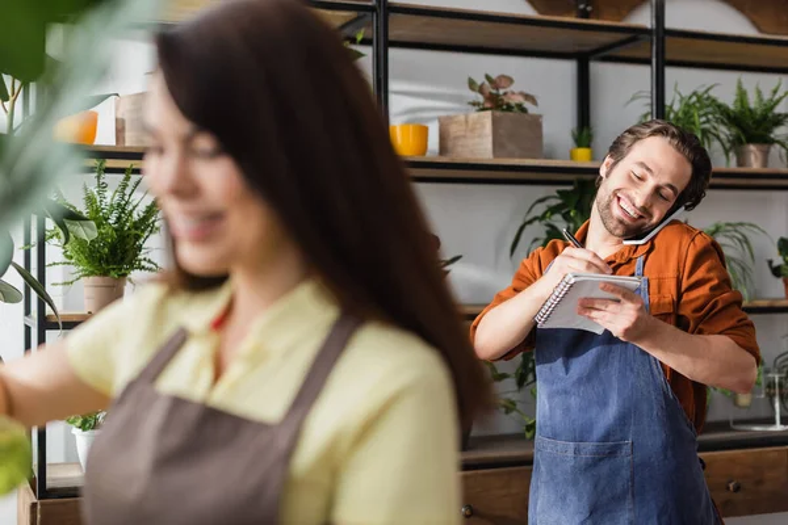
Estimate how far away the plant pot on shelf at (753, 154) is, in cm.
341.2
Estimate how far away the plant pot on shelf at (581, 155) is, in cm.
322.7
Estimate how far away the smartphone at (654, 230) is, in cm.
200.2
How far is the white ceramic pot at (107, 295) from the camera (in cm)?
264.6
